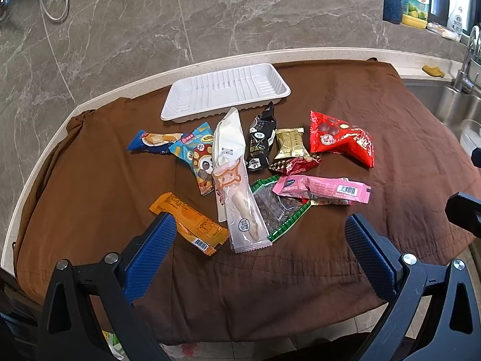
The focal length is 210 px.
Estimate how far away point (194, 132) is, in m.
0.331
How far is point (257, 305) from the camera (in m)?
0.183
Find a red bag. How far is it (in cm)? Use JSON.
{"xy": [343, 139], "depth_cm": 29.1}
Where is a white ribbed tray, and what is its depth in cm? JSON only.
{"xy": [226, 91], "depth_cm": 50.3}
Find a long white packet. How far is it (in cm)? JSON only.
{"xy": [233, 176], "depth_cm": 25.6}
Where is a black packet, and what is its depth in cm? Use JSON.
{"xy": [261, 139], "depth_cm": 31.7}
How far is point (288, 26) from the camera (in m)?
0.495
